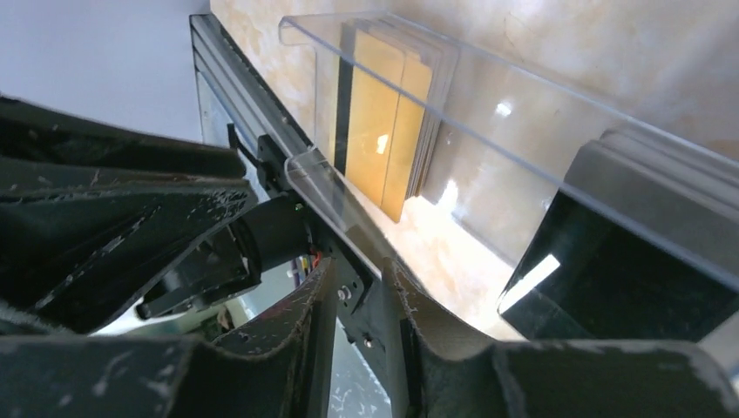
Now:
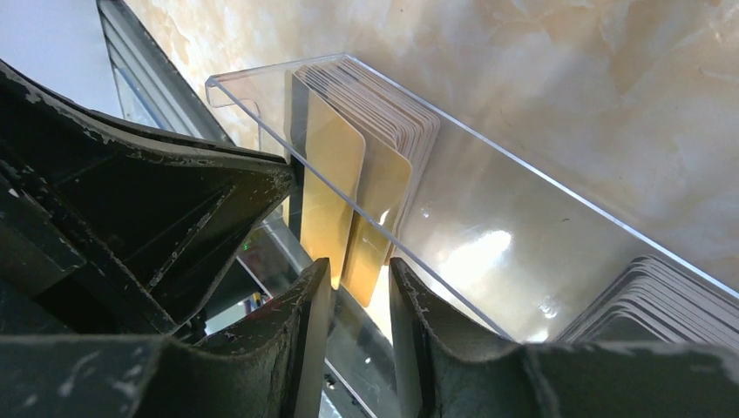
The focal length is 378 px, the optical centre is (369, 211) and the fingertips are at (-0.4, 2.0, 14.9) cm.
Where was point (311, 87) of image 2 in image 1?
[358, 27]
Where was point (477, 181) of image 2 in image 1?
[489, 99]
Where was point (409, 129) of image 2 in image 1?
[431, 54]
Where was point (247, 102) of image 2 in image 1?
[313, 34]
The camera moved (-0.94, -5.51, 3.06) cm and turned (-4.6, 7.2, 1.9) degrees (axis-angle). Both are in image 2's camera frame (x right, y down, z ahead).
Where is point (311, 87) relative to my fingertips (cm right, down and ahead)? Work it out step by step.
In image 1: (358, 27)
Lens distortion: small
With the camera's turn undone = (358, 27) rotated by (4.6, -7.2, -1.9) degrees = (301, -14)
Parallax in y = -14 - 87 = -101 px
Pixels from centre = -14 - 211 = -225 px
Depth = (focal length · move down - pixels from centre · move ahead) / parallax = (378 · (-5.51) - (-225) · 3.06) / (-101) = (-2082.78 - (-688.5)) / (-101) = -1394.28 / (-101) = 13.8 cm
Right of the camera = (x - centre x) · depth / focal length = (311 - 369) · 13.8 / 378 = -2.1 cm
Down from the camera = (y - centre y) · depth / focal length = (87 - 211) · 13.8 / 378 = -4.5 cm
From the fingertips = (right, down, depth) - fingertips = (-2.1, -4.5, 13.8) - (-0.4, 2.0, 14.9) = (-1.7, -6.5, -1.1) cm
Between the fingers? no
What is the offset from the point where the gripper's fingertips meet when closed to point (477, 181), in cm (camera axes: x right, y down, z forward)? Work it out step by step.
In image 1: (489, 99)
Lens distortion: small
With the camera's turn undone = (489, 99) rotated by (4.6, -7.2, -1.9) degrees = (437, 66)
Parallax in y = 66 - 181 = -115 px
Pixels from centre = 66 - 211 = -145 px
Depth = (focal length · move down - pixels from centre · move ahead) / parallax = (378 · (-5.51) - (-145) · 3.06) / (-115) = (-2082.78 - (-443.7)) / (-115) = -1639.08 / (-115) = 14.3 cm
Right of the camera = (x - centre x) · depth / focal length = (477 - 369) · 14.3 / 378 = 4.1 cm
Down from the camera = (y - centre y) · depth / focal length = (181 - 211) · 14.3 / 378 = -1.1 cm
From the fingertips = (right, down, depth) - fingertips = (4.1, -1.1, 14.3) - (-0.4, 2.0, 14.9) = (4.5, -3.1, -0.6) cm
Between the fingers? no
